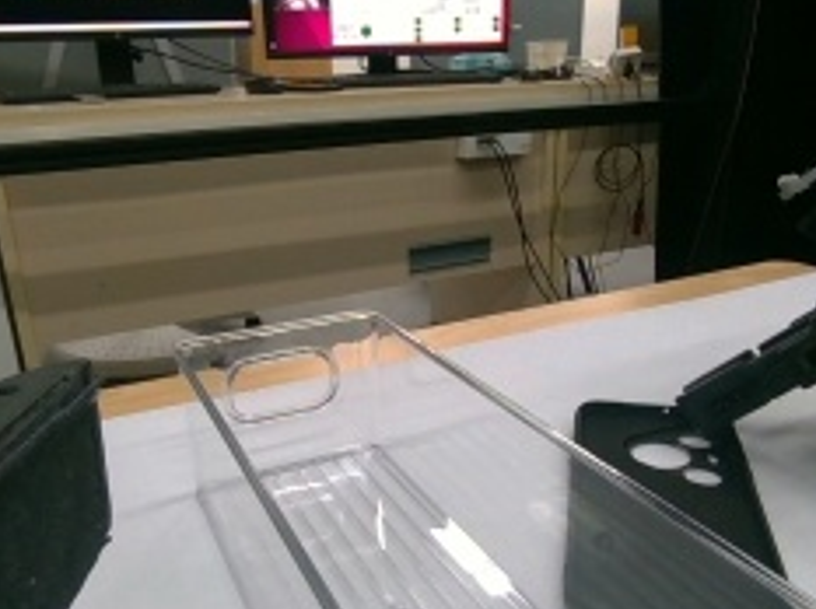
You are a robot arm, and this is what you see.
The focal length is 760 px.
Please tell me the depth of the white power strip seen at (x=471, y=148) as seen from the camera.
approximately 165.8 centimetres
